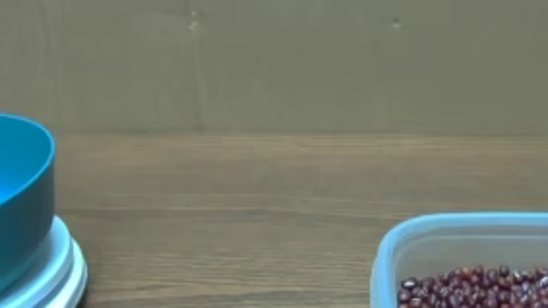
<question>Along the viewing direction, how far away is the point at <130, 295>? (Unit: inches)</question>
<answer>16.2in</answer>
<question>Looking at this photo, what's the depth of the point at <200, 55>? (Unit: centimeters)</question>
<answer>61.8cm</answer>
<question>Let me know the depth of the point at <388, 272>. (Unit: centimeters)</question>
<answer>29.6cm</answer>
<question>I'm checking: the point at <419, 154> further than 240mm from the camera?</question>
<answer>yes</answer>
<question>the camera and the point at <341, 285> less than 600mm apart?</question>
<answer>yes</answer>
